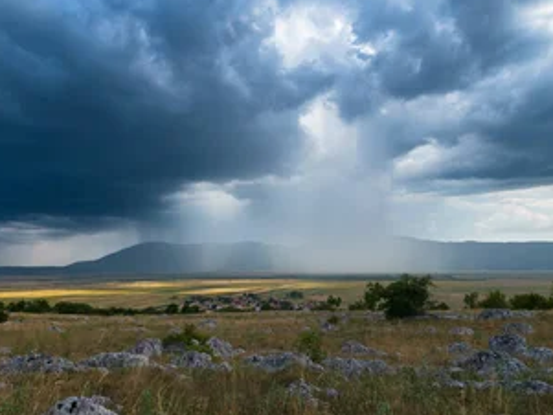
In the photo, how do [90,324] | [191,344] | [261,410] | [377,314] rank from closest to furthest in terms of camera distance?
[261,410] < [191,344] < [90,324] < [377,314]

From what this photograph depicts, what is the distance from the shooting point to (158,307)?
234 ft

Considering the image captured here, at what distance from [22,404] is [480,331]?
23296 millimetres

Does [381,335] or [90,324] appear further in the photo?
[90,324]

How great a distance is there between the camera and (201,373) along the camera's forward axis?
9.20 m

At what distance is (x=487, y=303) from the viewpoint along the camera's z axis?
152 ft

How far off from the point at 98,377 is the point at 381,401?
212 inches

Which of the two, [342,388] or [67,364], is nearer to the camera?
[342,388]

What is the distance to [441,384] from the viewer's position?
27.3 ft

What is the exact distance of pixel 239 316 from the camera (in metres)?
41.6

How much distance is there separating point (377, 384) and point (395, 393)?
2.57 ft

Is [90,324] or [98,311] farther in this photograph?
[98,311]

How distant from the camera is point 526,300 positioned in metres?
46.3

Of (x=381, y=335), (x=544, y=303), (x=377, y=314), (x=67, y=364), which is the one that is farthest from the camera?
(x=544, y=303)

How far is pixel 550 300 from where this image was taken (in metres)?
43.4

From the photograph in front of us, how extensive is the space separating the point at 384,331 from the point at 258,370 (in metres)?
15.5

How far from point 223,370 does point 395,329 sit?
56.7 ft

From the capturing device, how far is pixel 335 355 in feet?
50.3

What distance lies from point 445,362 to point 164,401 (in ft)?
33.3

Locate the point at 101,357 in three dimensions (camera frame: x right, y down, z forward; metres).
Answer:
(-4.76, 4.11, 10.92)

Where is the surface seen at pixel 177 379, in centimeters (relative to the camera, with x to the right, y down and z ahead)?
(-196, 340, 800)

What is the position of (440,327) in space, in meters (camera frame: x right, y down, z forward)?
(8.90, 7.04, 25.44)

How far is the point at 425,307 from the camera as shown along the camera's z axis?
35703 millimetres
